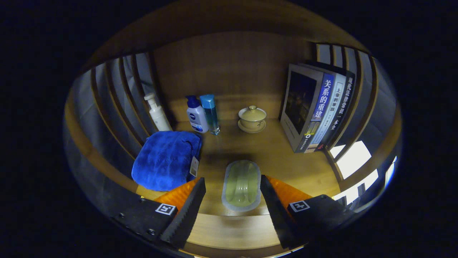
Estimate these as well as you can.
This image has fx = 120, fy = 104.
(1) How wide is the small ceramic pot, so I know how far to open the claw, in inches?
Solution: The width across the small ceramic pot works out to 3.0 in.
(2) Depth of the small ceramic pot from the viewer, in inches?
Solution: The distance between the camera and the small ceramic pot comes out to 13.2 in.
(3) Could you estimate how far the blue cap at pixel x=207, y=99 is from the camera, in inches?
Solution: The blue cap at pixel x=207, y=99 sits 11.2 in from the camera.
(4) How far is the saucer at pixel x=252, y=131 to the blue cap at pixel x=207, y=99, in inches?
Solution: The Euclidean distance from the saucer at pixel x=252, y=131 to the blue cap at pixel x=207, y=99 measures 6.9 in.
